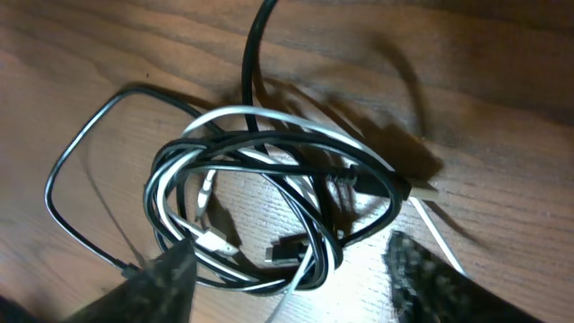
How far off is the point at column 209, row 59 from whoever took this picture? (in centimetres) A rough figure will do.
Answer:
14 centimetres.
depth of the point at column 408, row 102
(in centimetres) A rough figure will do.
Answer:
11 centimetres.
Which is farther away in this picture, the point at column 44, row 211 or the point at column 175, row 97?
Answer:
The point at column 44, row 211.
